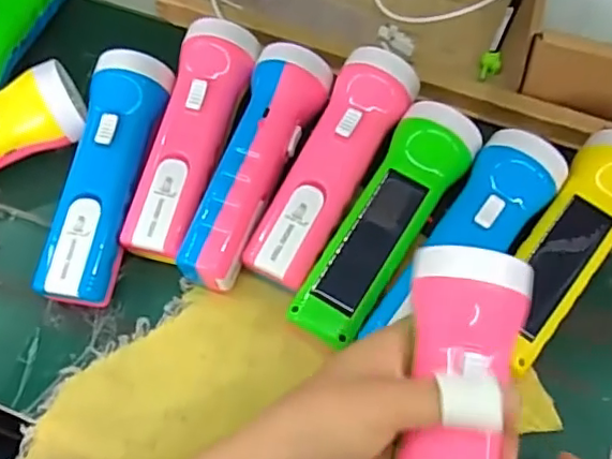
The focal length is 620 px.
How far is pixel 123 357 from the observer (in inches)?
14.62

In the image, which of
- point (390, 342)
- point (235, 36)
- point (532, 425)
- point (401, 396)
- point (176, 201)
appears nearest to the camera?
point (401, 396)

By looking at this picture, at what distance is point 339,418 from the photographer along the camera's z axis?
25.2 cm

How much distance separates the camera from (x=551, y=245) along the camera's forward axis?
360 mm

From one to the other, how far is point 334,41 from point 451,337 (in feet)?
0.88

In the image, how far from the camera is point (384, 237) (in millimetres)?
363

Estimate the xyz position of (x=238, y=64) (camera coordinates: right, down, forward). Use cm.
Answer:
(-4.5, -11.0, 41.5)

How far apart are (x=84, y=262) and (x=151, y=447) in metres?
0.11

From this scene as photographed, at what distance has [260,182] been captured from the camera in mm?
379

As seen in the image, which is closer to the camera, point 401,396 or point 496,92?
point 401,396

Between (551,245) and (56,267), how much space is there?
0.945 ft

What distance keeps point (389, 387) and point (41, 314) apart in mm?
238

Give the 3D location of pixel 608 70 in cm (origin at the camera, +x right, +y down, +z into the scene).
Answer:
(21.2, -11.1, 43.2)

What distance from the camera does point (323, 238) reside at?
14.60 inches

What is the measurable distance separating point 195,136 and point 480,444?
245 mm

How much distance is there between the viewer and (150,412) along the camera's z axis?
35.5cm

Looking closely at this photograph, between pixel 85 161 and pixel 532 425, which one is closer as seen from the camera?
pixel 532 425

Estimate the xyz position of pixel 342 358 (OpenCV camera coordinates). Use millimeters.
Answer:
(17, 59, 282)

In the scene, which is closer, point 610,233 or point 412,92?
point 610,233

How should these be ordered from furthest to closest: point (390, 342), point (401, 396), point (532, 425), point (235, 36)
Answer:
1. point (235, 36)
2. point (532, 425)
3. point (390, 342)
4. point (401, 396)

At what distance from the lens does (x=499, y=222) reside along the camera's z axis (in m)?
0.36

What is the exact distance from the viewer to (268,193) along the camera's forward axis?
384 mm

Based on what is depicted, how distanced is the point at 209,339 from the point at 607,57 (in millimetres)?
330
